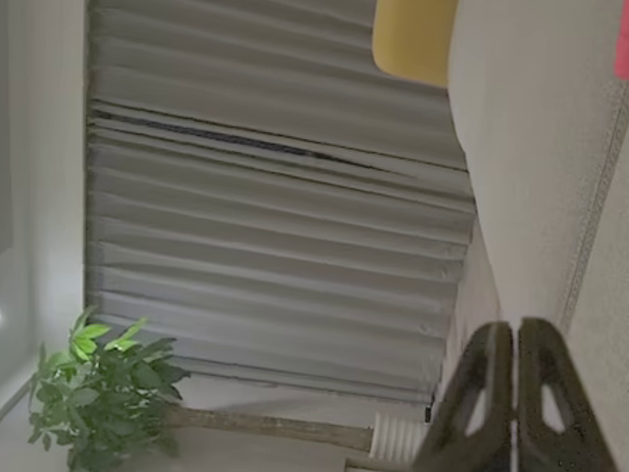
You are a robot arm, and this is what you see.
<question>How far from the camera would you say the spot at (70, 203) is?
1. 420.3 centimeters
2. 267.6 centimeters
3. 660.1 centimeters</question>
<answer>1</answer>
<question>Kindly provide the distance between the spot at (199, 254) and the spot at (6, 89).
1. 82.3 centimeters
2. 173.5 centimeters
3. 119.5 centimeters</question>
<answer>3</answer>
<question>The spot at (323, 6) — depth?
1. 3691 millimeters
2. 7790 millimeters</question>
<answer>1</answer>
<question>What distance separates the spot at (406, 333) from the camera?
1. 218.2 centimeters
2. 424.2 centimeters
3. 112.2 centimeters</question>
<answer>2</answer>
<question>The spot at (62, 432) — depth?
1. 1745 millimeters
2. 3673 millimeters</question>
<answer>2</answer>
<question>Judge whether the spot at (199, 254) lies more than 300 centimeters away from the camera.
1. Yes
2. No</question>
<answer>1</answer>
